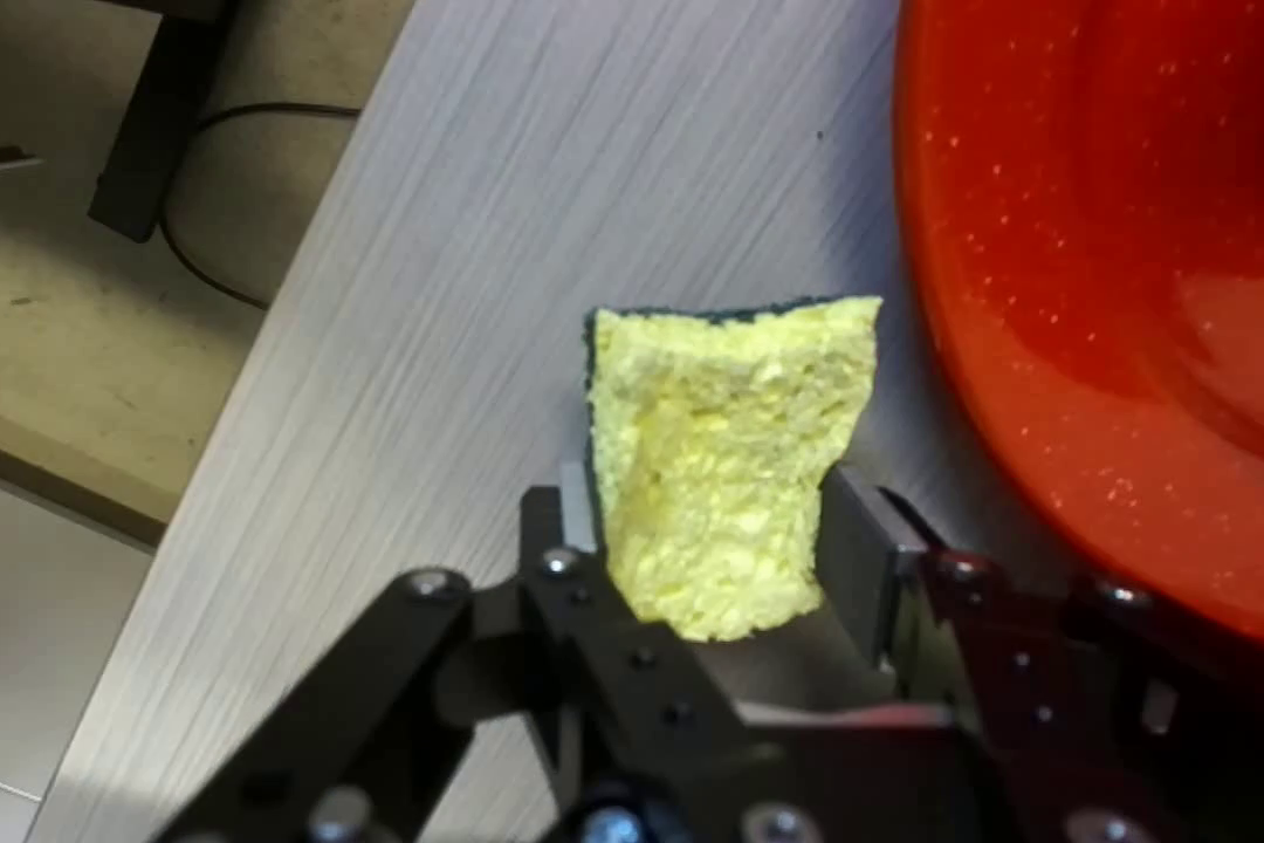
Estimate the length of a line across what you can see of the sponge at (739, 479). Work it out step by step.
Physical span ≈ 6.3 cm
Edge pixels: (731, 316), (747, 636)
Span in the image = sqrt((747 - 731)^2 + (636 - 316)^2) = 320 px
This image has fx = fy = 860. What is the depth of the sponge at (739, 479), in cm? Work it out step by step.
Depth = focal length * physical span / span in the image = 860 * 6.3 / 320 = 16.9 cm
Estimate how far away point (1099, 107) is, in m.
0.158
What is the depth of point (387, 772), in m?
0.096
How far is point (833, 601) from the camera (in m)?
0.159
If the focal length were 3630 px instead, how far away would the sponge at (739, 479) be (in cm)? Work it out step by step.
Depth = focal length * physical span / span in the image = 3630 * 6.3 / 320 = 71.5 cm
